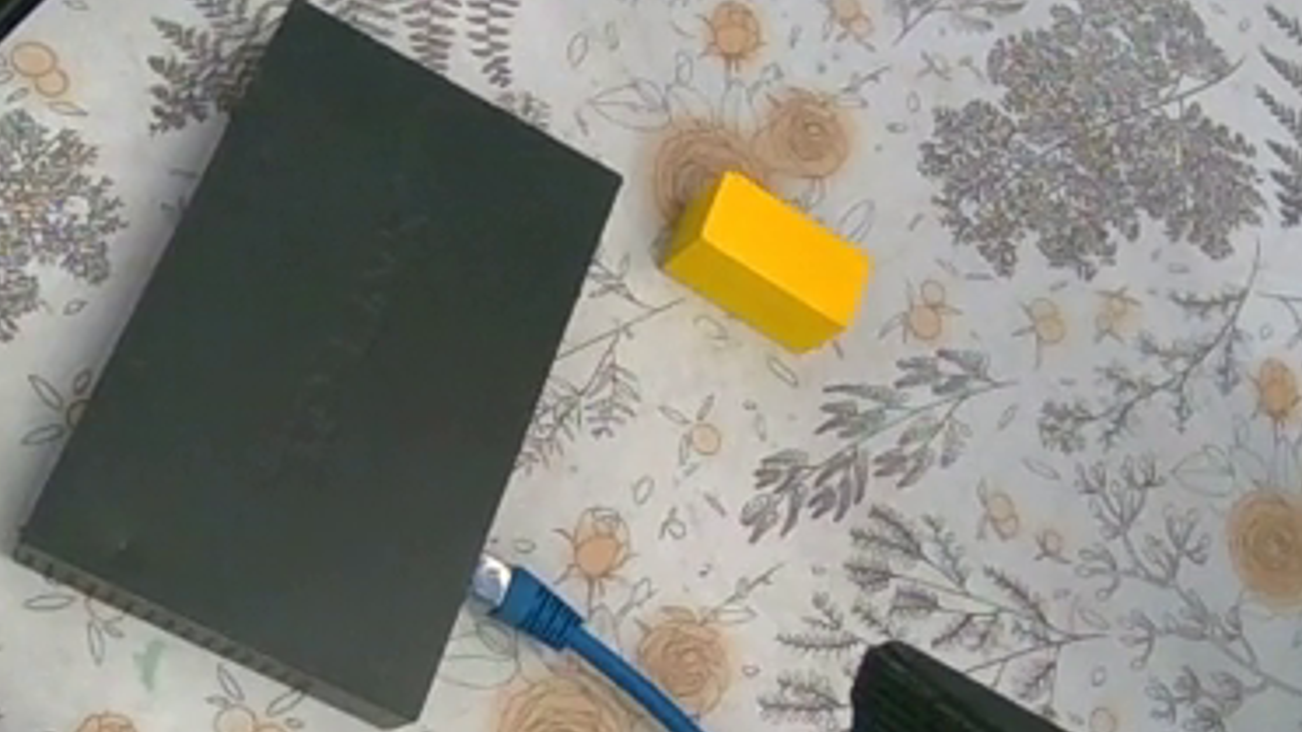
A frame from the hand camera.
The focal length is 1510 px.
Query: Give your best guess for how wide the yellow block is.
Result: The yellow block: about 0.034 meters.
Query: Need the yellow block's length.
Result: I make the yellow block about 0.055 meters.
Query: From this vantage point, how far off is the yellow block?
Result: The camera is 0.413 meters from the yellow block.
